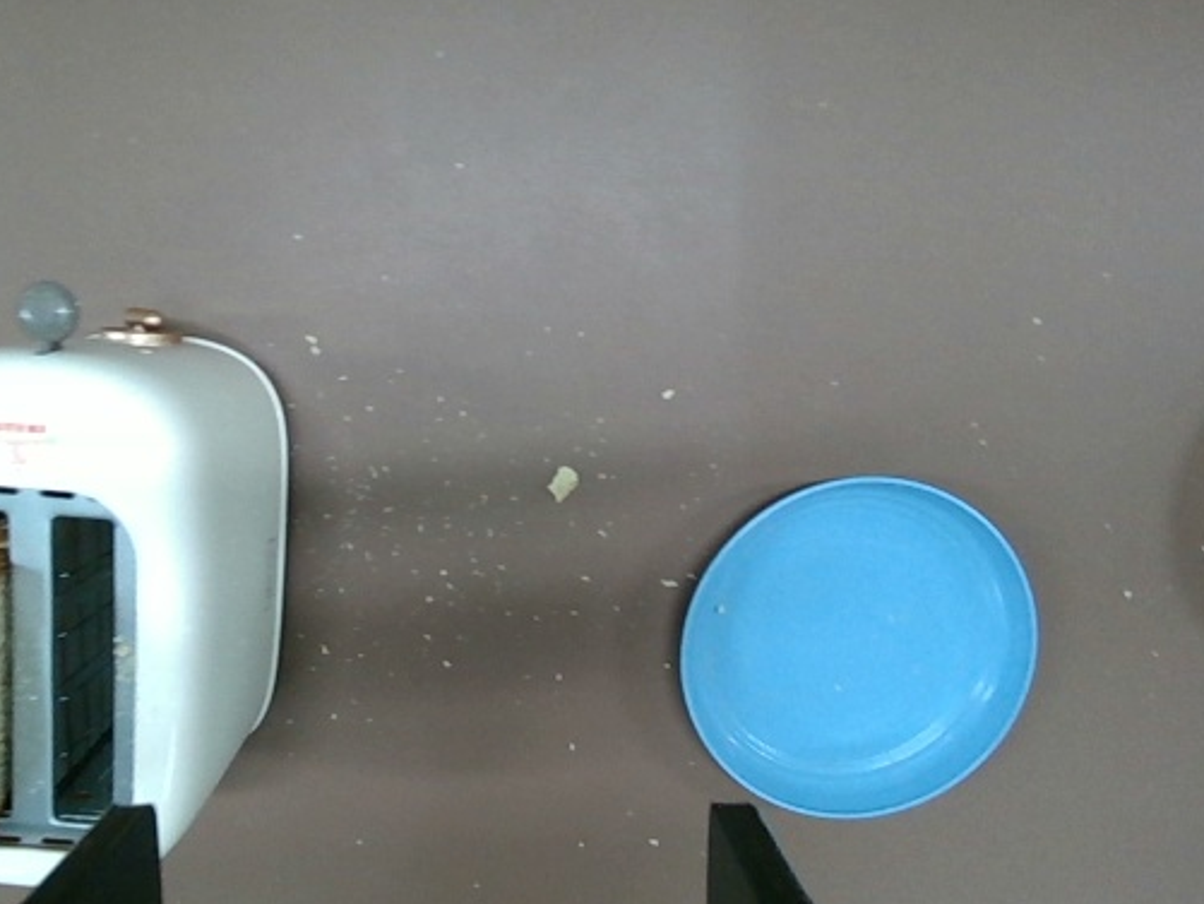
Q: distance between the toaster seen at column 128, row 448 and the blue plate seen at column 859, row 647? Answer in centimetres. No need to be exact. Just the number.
41
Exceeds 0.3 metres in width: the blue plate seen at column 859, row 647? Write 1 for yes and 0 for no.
0
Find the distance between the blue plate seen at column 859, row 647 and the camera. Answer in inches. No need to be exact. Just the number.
21
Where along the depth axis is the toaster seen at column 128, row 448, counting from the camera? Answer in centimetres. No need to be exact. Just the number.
35
